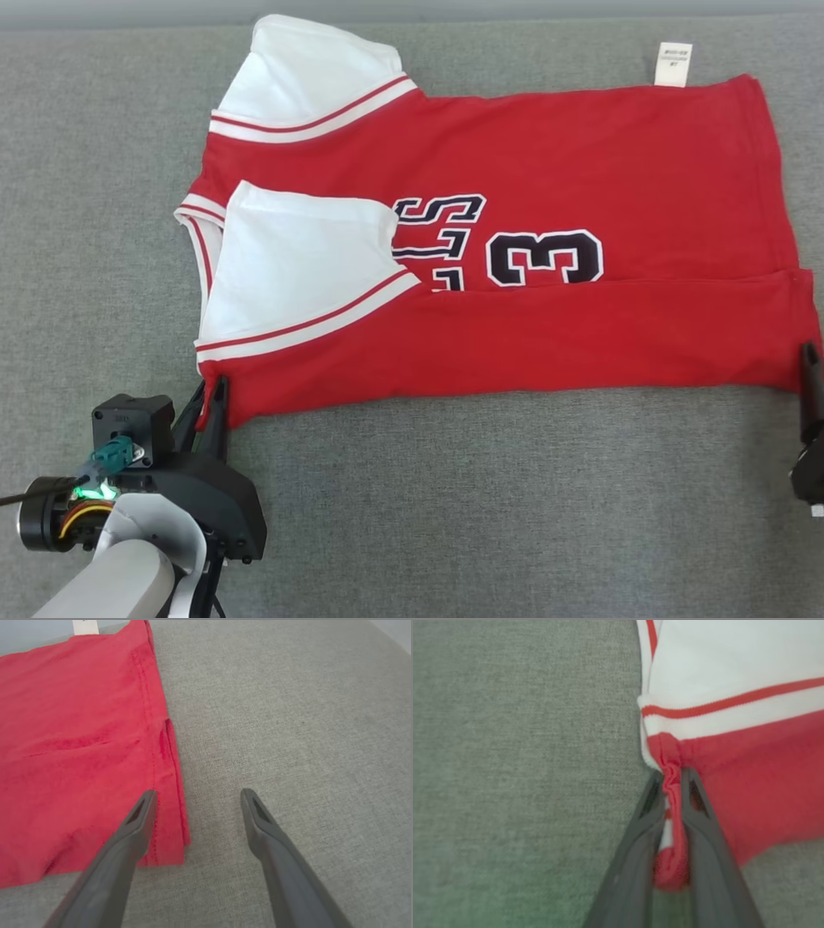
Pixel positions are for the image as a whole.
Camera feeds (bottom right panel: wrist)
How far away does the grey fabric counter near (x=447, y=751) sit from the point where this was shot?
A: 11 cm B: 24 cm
A
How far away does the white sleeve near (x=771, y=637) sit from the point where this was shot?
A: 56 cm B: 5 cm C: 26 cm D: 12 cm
D
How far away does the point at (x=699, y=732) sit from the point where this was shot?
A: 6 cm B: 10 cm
B
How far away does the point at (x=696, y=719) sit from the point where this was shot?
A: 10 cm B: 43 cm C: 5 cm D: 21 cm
A
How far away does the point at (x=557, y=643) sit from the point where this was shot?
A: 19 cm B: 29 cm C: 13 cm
C
